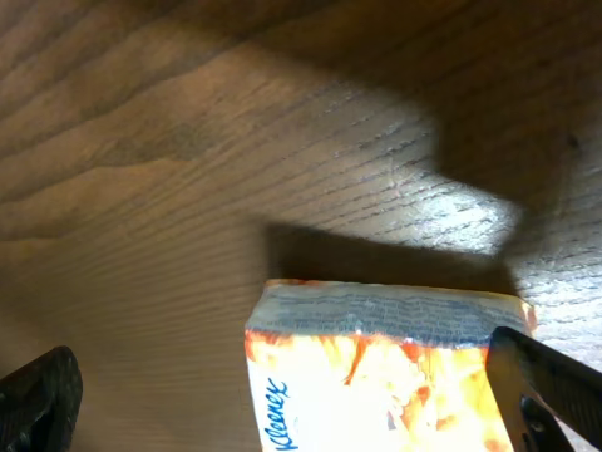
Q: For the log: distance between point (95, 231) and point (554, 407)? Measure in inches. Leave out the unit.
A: 6.0
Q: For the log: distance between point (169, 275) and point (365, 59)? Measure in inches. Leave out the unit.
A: 4.1
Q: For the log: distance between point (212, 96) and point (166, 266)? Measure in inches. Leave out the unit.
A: 2.8
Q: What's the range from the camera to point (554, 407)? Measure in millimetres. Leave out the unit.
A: 77
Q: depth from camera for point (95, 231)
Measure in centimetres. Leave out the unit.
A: 15.5
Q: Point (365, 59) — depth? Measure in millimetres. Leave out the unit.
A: 91
